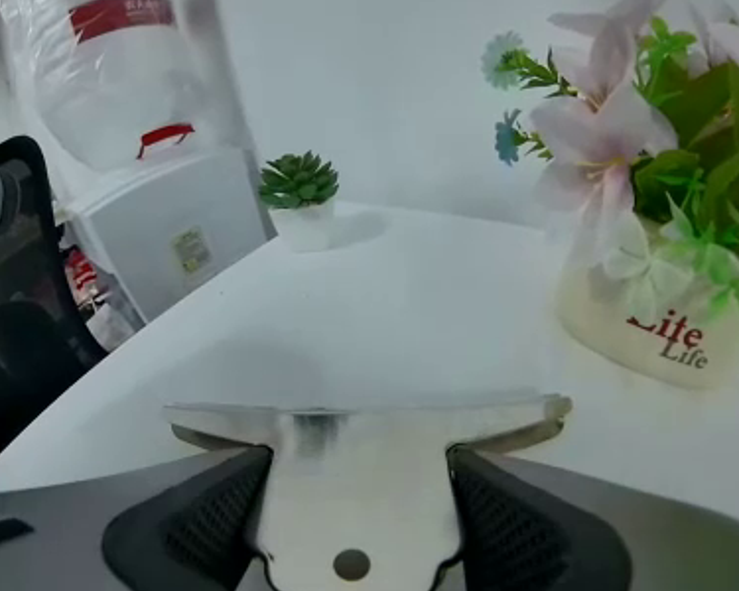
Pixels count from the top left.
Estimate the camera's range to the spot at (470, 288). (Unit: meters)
I'd estimate 0.208 m.
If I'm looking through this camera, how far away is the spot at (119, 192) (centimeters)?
The camera is 33.5 cm from the spot at (119, 192).
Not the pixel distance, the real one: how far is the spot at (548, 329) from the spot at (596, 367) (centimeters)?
I get 3.6 cm.
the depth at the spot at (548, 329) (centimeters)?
The camera is 16.8 cm from the spot at (548, 329).
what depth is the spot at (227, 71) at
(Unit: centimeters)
It's about 40.0 cm away.
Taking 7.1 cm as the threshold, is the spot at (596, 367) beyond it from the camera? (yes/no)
yes
